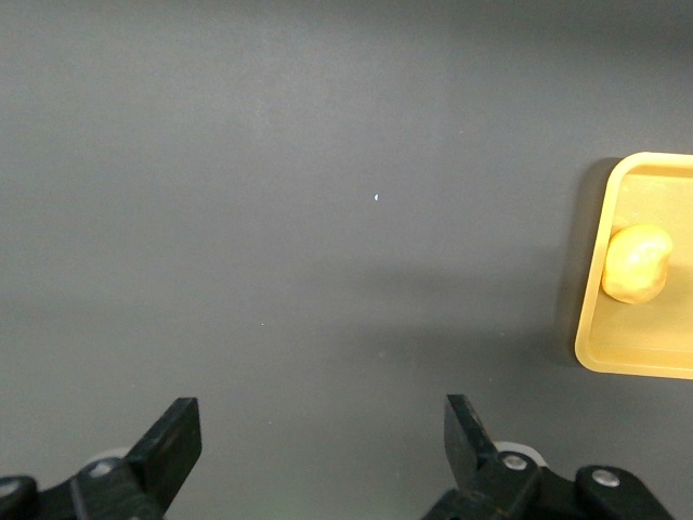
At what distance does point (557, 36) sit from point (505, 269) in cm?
26.8

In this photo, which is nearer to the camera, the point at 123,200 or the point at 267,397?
the point at 123,200

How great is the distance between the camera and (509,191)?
49.9 centimetres

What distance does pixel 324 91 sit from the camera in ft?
1.585

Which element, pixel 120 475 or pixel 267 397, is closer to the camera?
pixel 120 475

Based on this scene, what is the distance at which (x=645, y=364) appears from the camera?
0.513 m

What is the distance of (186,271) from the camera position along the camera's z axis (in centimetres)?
54.0

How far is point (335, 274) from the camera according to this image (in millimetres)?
532

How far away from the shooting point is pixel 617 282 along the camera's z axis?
1.557 feet

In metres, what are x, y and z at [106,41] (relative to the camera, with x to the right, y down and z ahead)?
(-0.281, -0.258, 0.481)

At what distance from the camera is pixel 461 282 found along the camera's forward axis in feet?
1.729

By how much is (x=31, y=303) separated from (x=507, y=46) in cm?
67.9

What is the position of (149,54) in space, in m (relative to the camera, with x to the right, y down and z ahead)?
(-0.232, -0.243, 0.482)

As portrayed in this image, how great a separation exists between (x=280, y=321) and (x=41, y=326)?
13.00 inches

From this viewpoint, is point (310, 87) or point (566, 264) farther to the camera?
point (566, 264)

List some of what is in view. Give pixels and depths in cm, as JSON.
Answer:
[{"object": "tray", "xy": [592, 314], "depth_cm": 52.3}]

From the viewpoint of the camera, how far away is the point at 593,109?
47.5cm

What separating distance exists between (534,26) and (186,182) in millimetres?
438
